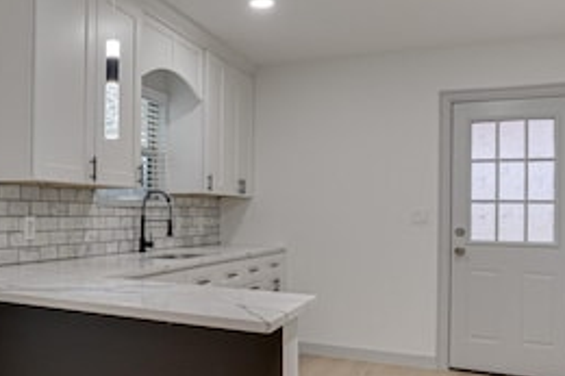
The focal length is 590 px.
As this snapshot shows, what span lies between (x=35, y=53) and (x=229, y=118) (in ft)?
7.48

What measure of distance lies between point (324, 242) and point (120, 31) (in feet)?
8.55

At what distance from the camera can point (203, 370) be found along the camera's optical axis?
1.98 m

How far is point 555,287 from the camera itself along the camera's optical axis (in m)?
4.58

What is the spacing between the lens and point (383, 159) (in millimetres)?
4915

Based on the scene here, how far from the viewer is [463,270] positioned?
187 inches

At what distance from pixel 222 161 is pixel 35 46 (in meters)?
2.21

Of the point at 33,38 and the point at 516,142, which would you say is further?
the point at 516,142

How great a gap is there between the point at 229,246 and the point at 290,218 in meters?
0.57

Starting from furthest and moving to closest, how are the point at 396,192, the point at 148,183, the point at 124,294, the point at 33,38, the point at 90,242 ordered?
the point at 396,192, the point at 148,183, the point at 90,242, the point at 33,38, the point at 124,294

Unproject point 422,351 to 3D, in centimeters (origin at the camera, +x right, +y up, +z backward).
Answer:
(102, -126, -476)

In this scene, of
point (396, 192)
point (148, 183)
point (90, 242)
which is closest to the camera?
point (90, 242)

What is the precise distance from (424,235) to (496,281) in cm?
59

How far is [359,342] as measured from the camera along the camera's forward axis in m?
4.89

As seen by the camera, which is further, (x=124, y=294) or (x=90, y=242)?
(x=90, y=242)

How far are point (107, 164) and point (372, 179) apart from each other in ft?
8.28

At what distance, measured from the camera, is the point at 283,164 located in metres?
5.17

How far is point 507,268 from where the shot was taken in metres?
4.68

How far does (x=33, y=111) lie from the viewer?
2473mm

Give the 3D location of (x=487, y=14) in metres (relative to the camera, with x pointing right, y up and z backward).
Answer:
(1.25, 1.10, -4.08)

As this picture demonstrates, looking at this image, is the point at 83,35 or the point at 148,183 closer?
the point at 83,35

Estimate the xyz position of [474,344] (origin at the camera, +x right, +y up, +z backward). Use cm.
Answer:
(137, -117, -469)

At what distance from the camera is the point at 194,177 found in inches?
167
